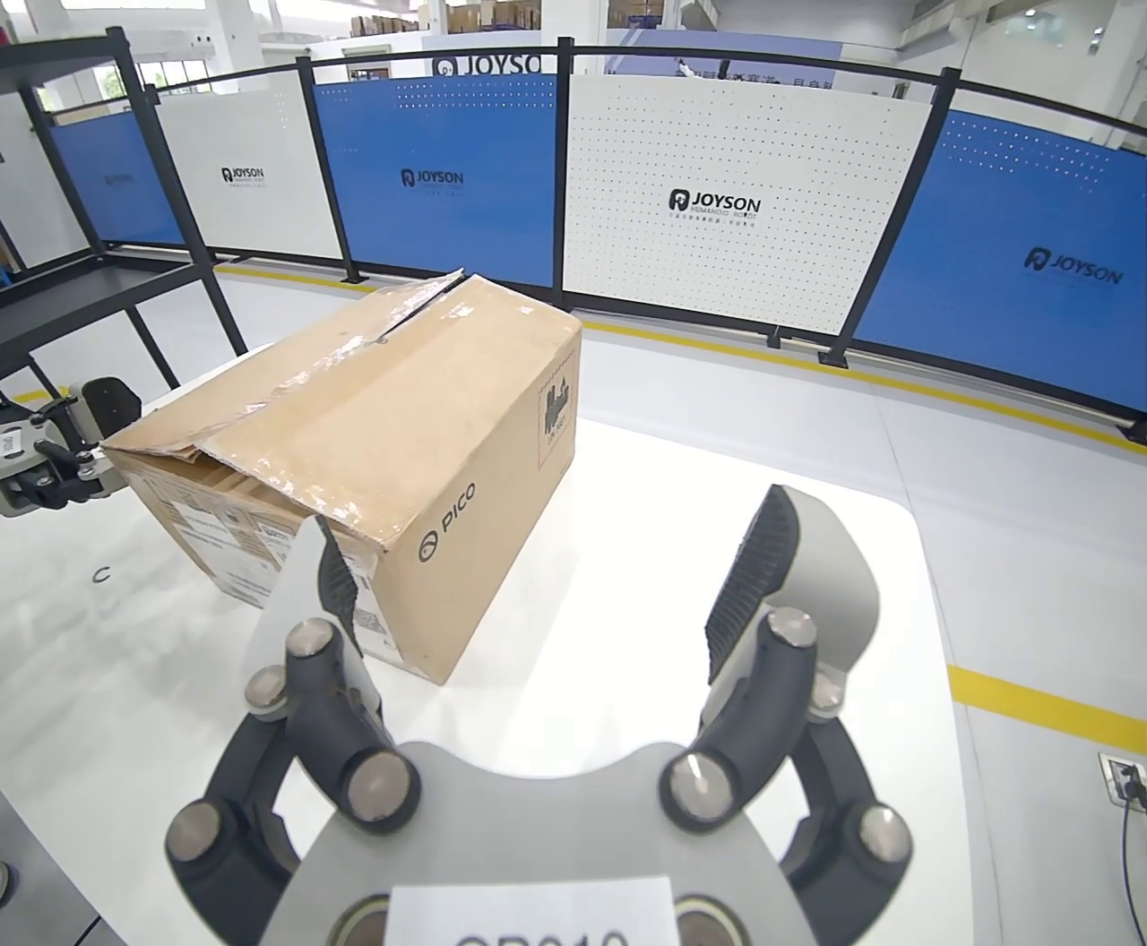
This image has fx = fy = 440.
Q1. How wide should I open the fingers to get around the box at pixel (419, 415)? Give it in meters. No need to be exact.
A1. 0.28 m

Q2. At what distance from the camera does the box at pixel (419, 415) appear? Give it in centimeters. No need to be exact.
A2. 29 cm

